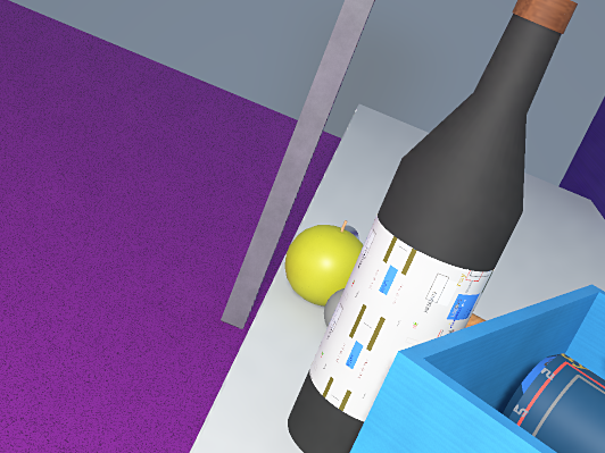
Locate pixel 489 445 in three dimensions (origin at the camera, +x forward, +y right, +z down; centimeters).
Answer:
(38.1, 8.5, 10.0)

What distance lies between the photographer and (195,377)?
205.3cm

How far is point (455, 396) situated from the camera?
1.279ft

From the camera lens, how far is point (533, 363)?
591 millimetres

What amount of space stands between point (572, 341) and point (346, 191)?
0.474 metres

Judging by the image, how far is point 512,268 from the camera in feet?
3.407

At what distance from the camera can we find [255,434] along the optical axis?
0.515m

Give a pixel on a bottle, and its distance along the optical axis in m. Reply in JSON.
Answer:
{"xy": [431, 235], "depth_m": 0.457}

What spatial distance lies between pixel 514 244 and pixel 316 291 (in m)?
0.534

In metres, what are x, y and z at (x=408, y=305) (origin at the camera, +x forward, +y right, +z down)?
(0.470, 0.060, 0.045)

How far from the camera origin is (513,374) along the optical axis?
22.11 inches

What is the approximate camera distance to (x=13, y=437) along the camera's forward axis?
1627 millimetres

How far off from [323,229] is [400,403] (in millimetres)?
310

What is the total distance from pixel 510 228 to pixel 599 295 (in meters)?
0.208

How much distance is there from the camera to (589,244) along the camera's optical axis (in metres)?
1.315
